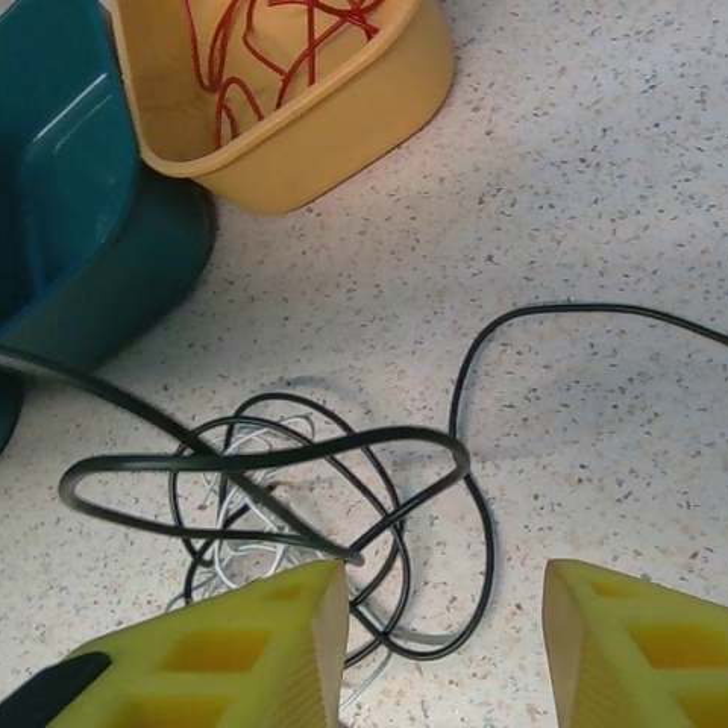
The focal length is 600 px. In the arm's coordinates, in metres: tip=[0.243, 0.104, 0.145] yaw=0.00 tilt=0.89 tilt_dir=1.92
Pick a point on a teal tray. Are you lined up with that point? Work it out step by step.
Teal tray: pixel (55, 196)
Going straight down, the gripper lands at: (592, 590)
Gap right in the image ≈ -0.344 m
Gap up in the image ≈ 0.259 m
Image right, in the arm's axes = (cos(yaw), sin(yaw)) = (cos(0.00), sin(0.00)) = (1.000, 0.000)
Image up, in the arm's axes = (-sin(yaw), cos(yaw)) = (0.000, 1.000)
Move = gap right × image right + gap up × image up = -0.344 × (1.000, 0.000) + 0.259 × (0.000, 1.000) = (-0.344, 0.259) m
New position = tip + move = (0.243, 0.104) + (-0.344, 0.259) = (-0.101, 0.363) m
Distance to move = √((-0.344)² + 0.259²) = 0.431 m
Lined up (within 0.02 m)? 0.431 ≥ 0.02, so no
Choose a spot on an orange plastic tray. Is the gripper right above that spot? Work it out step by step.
Orange plastic tray: pixel (358, 112)
Going straight down, the gripper lands at: (592, 590)
Gap right in the image ≈ -0.076 m
Gap up in the image ≈ 0.200 m
Image right, in the arm's axes = (cos(yaw), sin(yaw)) = (cos(0.00), sin(0.00)) = (1.000, 0.000)
Image up, in the arm's axes = (-sin(yaw), cos(yaw)) = (0.000, 1.000)
Move = gap right × image right + gap up × image up = -0.076 × (1.000, 0.000) + 0.200 × (0.000, 1.000) = (-0.076, 0.200) m
New position = tip + move = (0.243, 0.104) + (-0.076, 0.200) = (0.167, 0.304) m
Distance to move = √((-0.076)² + 0.200²) = 0.214 m
Lined up (within 0.02 m)? 0.214 ≥ 0.02, so no
